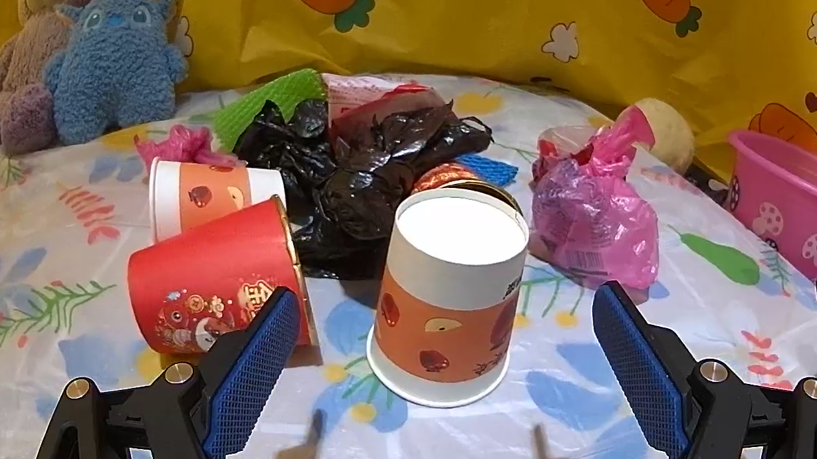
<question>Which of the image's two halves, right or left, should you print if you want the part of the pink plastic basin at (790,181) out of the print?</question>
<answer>left</answer>
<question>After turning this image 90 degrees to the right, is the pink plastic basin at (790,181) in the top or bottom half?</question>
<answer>bottom</answer>
